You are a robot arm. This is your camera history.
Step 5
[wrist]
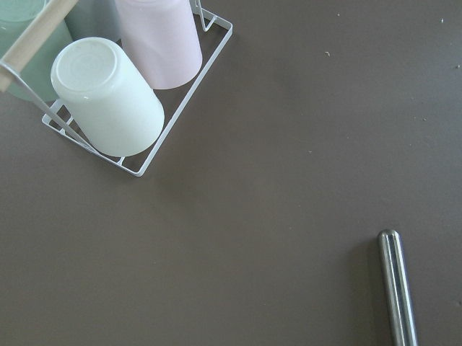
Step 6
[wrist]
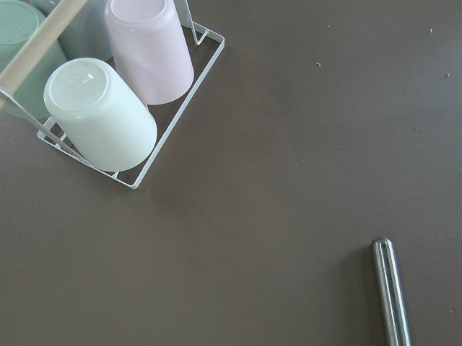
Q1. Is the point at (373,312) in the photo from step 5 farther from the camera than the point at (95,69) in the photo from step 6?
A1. yes

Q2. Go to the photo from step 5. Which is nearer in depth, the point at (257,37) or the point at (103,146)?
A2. the point at (103,146)

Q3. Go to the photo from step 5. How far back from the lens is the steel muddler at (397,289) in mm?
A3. 357 mm

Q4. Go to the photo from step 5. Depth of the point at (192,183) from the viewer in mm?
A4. 395 mm

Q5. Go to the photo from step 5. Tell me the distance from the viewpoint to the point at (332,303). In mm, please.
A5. 369 mm

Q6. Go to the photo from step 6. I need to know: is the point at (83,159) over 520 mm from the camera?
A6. no

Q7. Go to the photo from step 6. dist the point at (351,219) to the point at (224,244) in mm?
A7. 155 mm

